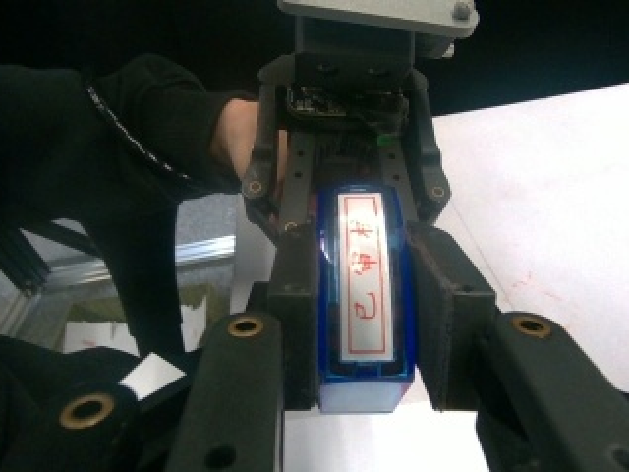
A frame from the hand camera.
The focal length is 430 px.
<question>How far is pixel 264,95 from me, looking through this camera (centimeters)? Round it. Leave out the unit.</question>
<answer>18</answer>
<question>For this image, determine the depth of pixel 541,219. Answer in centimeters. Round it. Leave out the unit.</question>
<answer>35</answer>
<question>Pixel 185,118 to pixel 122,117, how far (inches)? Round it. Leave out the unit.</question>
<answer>2</answer>
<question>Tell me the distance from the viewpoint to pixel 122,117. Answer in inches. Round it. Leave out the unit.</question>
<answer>11</answer>
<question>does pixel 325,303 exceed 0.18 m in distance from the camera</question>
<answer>no</answer>
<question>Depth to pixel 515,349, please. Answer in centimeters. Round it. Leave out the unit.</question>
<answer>6</answer>
